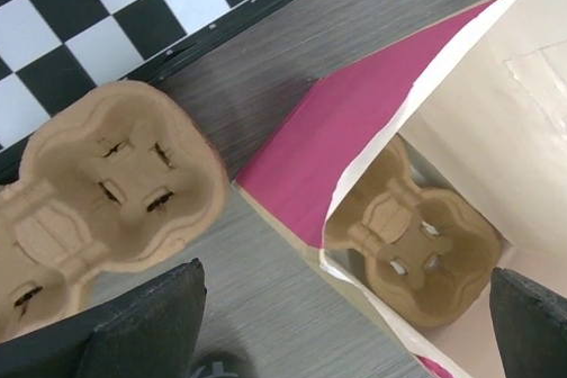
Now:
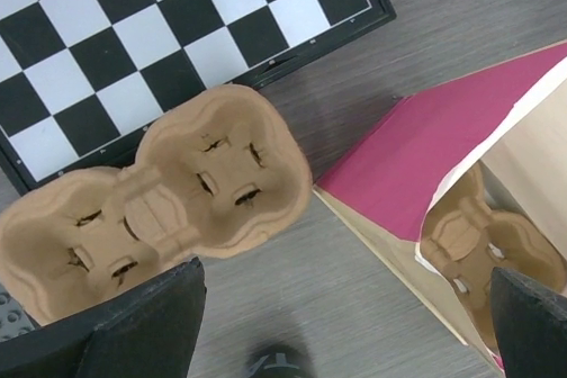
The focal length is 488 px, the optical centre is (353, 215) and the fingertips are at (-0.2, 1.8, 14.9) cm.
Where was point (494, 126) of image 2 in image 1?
[397, 108]
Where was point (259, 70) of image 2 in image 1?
[156, 62]
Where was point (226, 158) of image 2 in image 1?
[130, 161]
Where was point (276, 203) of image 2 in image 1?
[190, 205]
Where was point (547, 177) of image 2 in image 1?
[470, 150]
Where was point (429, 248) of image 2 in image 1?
[360, 234]
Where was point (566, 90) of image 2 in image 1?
[475, 61]
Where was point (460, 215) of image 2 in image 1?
[389, 196]
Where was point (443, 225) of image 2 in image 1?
[373, 209]
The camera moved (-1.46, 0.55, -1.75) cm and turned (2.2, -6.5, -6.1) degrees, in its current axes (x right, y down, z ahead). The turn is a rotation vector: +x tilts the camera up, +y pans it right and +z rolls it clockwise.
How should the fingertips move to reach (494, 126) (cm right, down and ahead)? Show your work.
Match in image 1: (397, 108)
Lens distortion: small
Corrected for the turn = (397, 108) rotated by (-2.2, 6.5, 6.1) degrees = (463, 134)
Parallax in x = 463 - 494 = -31 px
Pixels from centre = 463 - 353 = 110 px
Depth = (focal length * move right - pixels from centre * move ahead) / parallax = (488 * (-1.46) - 110 * (-1.75)) / (-31) = (-712.48 - (-192.5)) / (-31) = -519.98 / (-31) = 16.8 cm
Right of the camera = (x - centre x) * depth / focal length = (494 - 353) * 16.8 / 488 = 4.9 cm
Down from the camera = (y - centre y) * depth / focal length = (126 - 215) * 16.8 / 488 = -3.1 cm
From the fingertips = (right, down, depth) - fingertips = (4.9, -3.1, 16.8) - (-0.2, 1.8, 14.9) = (5.1, -4.9, 1.9) cm
Would closing now pinch that exact spot? no
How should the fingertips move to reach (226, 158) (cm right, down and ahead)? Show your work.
Match in image 1: (130, 161)
Lens distortion: small
Corrected for the turn = (130, 161) rotated by (-2.2, 6.5, 6.1) degrees = (200, 162)
Parallax in x = 200 - 226 = -26 px
Pixels from centre = 200 - 353 = -153 px
Depth = (focal length * move right - pixels from centre * move ahead) / parallax = (488 * (-1.46) - (-153) * (-1.75)) / (-26) = (-712.48 - 267.75) / (-26) = -980.23 / (-26) = 37.7 cm
Right of the camera = (x - centre x) * depth / focal length = (226 - 353) * 37.7 / 488 = -9.8 cm
Down from the camera = (y - centre y) * depth / focal length = (158 - 215) * 37.7 / 488 = -4.4 cm
From the fingertips = (right, down, depth) - fingertips = (-9.8, -4.4, 37.7) - (-0.2, 1.8, 14.9) = (-9.6, -6.2, 22.8) cm
Would closing now pinch that exact spot? no
